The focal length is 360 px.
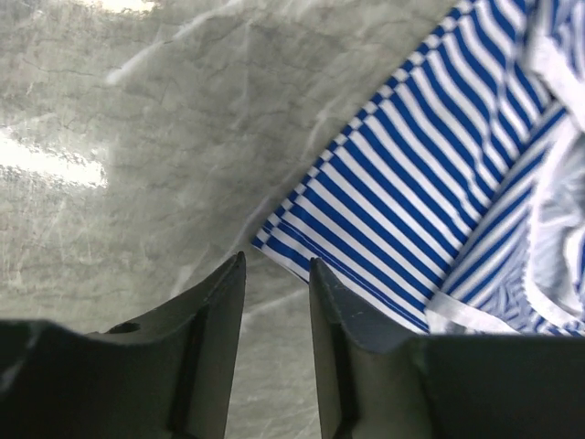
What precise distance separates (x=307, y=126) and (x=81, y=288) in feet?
0.407

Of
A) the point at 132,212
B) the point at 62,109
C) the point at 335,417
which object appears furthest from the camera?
the point at 132,212

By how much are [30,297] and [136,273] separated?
4.4cm

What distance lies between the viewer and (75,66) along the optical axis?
0.407 feet

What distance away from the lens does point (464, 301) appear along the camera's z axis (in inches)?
8.06

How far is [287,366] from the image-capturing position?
0.218 m

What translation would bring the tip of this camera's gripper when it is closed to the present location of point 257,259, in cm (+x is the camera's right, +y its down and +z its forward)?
(-1.1, 0.1, 3.0)

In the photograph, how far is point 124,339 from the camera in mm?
63

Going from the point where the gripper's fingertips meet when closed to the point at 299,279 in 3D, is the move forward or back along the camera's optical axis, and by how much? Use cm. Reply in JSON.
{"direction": "forward", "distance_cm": 4.3}

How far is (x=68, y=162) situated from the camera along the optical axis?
0.446 ft

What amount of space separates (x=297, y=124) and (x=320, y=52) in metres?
0.030

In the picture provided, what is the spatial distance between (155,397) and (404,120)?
15.6 cm

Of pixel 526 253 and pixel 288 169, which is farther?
pixel 526 253

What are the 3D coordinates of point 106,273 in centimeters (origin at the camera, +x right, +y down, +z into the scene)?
(-8.3, 2.3, 15.9)

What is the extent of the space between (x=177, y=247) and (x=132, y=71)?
0.075 m

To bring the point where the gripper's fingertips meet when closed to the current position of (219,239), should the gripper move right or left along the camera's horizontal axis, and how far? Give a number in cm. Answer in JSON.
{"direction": "left", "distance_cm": 2.8}

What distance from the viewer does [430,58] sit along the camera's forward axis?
0.526ft

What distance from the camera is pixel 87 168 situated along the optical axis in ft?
0.456

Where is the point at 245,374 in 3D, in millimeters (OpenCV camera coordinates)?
(-27, 90, 210)

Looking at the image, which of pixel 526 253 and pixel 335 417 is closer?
pixel 335 417

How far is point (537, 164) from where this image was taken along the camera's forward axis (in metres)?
0.192

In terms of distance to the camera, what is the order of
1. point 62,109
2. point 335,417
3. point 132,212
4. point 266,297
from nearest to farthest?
point 335,417, point 62,109, point 132,212, point 266,297

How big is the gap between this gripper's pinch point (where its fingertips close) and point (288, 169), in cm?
4.4

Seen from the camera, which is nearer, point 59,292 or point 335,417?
point 335,417

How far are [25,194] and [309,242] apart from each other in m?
0.123

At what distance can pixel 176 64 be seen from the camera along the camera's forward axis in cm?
13.3

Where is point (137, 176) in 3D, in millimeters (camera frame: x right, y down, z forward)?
(-63, -19, 146)
